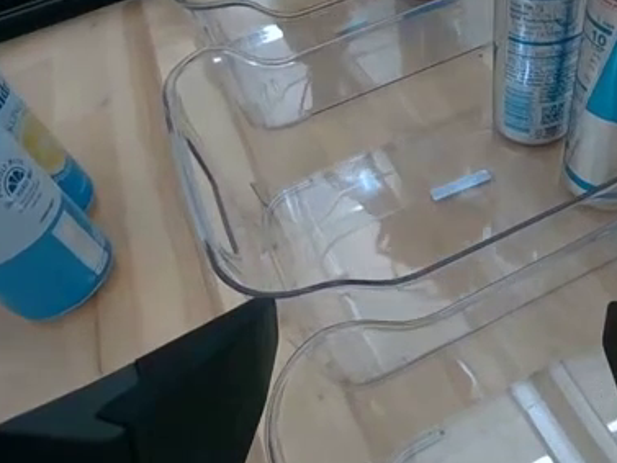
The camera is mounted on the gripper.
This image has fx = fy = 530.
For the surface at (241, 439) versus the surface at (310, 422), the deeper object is the surface at (310, 422).
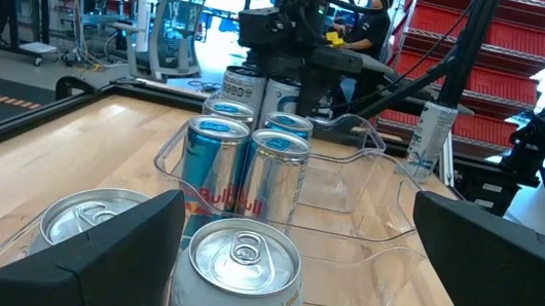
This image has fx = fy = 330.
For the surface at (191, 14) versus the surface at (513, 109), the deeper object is the surface at (191, 14).
